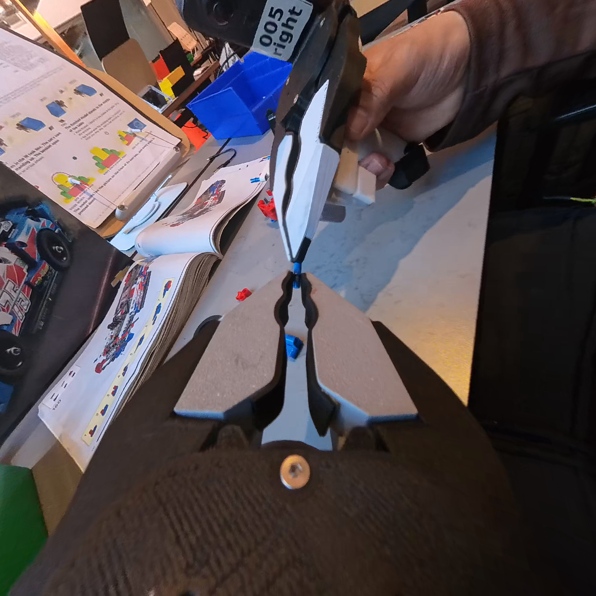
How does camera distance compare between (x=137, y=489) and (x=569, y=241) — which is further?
(x=569, y=241)

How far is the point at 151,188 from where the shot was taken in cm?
50.9

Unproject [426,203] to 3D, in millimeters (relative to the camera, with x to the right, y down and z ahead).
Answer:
(120, -88, 234)

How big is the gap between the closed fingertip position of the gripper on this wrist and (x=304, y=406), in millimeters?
98

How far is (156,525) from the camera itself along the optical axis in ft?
0.141

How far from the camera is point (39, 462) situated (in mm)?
281

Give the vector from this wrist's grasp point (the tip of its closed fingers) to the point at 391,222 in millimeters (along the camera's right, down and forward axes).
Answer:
(91, -58, 89)

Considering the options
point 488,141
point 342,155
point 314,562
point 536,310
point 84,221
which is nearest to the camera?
point 314,562

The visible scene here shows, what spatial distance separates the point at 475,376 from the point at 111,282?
1.683 feet

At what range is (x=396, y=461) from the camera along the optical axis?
5.2 cm

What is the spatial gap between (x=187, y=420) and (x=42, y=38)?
8.413 m

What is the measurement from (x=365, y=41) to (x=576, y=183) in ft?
2.119

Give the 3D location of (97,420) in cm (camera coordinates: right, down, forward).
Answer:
(-20.4, 12.5, 25.5)

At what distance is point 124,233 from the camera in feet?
2.041

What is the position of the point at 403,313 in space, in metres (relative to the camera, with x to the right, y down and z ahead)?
(0.078, 0.011, 0.185)

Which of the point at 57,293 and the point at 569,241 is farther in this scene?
the point at 57,293

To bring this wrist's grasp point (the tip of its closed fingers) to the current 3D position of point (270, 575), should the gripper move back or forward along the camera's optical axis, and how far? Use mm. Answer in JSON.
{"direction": "back", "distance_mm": 114}

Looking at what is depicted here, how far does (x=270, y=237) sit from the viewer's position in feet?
1.061

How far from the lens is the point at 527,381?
0.196 m

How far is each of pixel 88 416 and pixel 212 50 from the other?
6.371 meters

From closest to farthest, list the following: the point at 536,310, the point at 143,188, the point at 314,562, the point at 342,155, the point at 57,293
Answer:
the point at 314,562, the point at 342,155, the point at 536,310, the point at 57,293, the point at 143,188

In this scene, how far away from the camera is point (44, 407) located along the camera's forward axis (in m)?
0.326

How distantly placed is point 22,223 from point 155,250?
0.502ft

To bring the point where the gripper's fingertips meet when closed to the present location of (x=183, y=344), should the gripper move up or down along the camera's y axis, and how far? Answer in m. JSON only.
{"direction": "down", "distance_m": 0.067}

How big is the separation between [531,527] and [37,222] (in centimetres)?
58.7

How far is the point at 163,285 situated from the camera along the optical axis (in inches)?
12.62
